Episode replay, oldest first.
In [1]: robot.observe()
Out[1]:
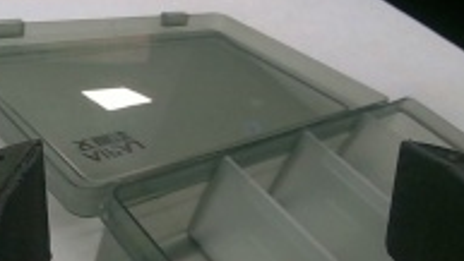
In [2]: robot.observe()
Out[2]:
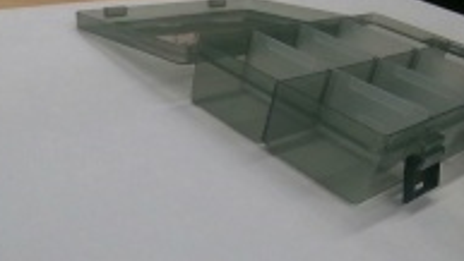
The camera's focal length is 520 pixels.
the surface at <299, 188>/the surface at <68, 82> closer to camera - The surface at <299, 188>.
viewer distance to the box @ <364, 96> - 11.7 inches.
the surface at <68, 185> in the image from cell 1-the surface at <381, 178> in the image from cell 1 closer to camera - The surface at <68, 185> in the image from cell 1.
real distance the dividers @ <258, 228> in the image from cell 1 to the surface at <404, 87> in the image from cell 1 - 10.9 inches.
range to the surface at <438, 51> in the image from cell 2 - 16.0 inches.
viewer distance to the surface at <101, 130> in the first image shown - 9.2 inches.
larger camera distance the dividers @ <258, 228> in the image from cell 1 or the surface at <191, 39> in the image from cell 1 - The surface at <191, 39> in the image from cell 1.
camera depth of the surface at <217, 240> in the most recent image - 8.7 inches.
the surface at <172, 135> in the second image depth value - 11.4 inches.
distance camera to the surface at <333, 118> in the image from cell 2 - 10.0 inches.
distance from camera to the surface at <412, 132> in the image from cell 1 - 11.2 inches.
